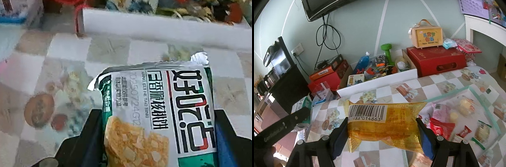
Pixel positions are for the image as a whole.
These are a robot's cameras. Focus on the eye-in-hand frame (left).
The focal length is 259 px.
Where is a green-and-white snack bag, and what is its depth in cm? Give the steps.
Pixel: (157, 131)
Edge pixels: (104, 134), (215, 125)
Span in pixels = sqrt((215 - 104)^2 + (134 - 125)^2) = 111 px
Actual span: about 4.5 cm
Depth = focal length * actual span / span in pixels = 259 * 4.5 / 111 = 10.5 cm
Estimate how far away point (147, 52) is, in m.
0.405
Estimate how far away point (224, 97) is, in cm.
37.2
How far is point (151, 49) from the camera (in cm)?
41.1
